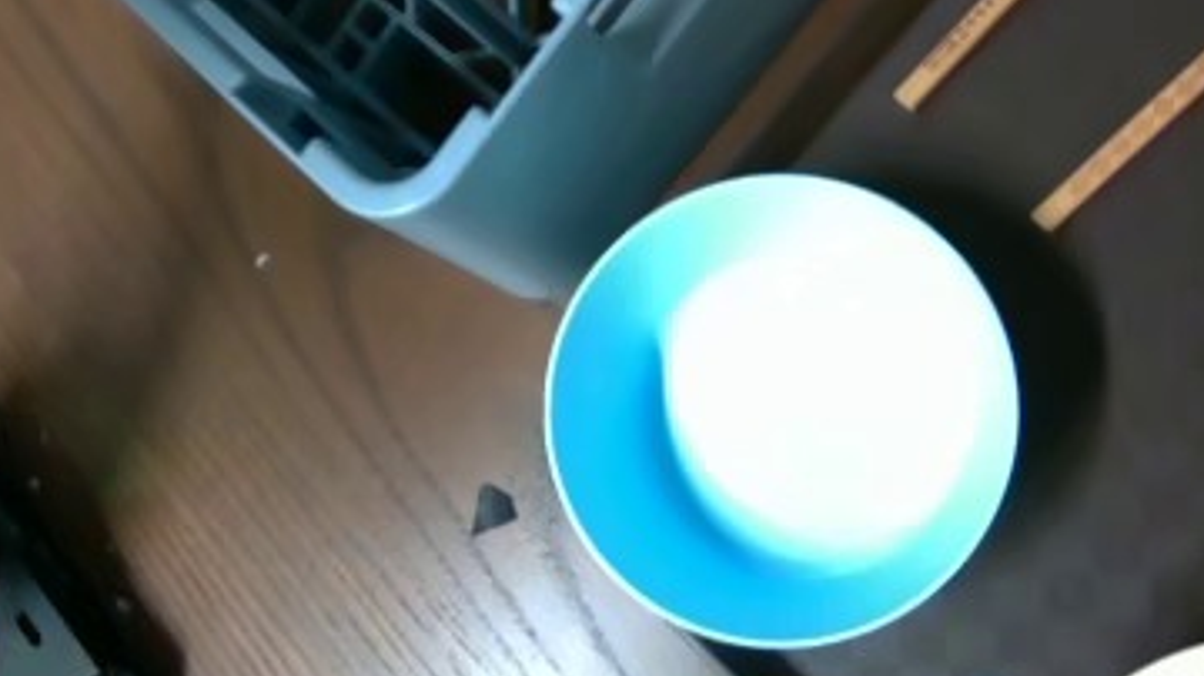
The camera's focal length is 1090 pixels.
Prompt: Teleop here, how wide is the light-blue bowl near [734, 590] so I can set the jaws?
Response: 4.7 in

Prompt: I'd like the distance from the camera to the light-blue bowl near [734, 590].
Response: 11.7 in

